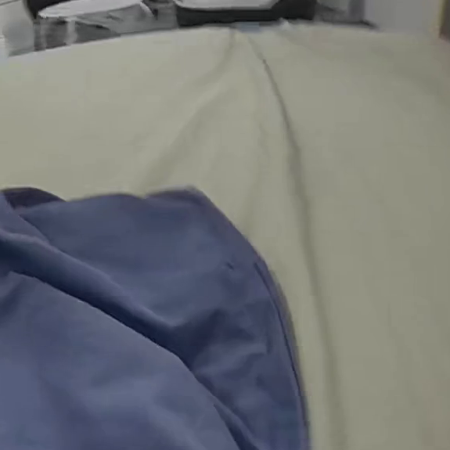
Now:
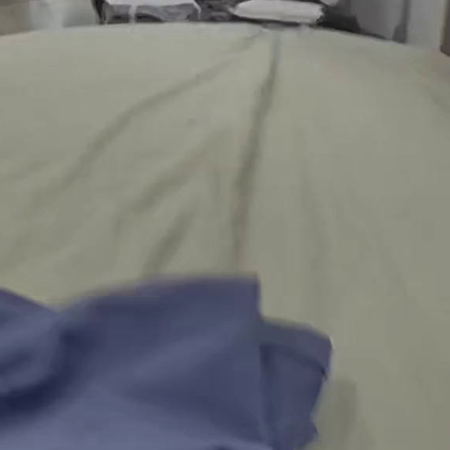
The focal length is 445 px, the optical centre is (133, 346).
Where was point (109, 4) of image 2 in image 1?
[47, 14]
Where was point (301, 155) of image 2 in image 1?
[398, 336]
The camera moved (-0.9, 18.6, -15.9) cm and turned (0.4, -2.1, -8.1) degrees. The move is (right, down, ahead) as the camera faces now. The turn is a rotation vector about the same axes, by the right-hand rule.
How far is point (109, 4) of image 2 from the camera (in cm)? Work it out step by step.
Match in image 1: (47, 14)
Lens distortion: too large to triangulate
Depth by eye ≈ 124.9 cm
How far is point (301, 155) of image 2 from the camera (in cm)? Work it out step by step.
Match in image 1: (398, 336)
Lens distortion: too large to triangulate
Depth by eye ≈ 35.5 cm
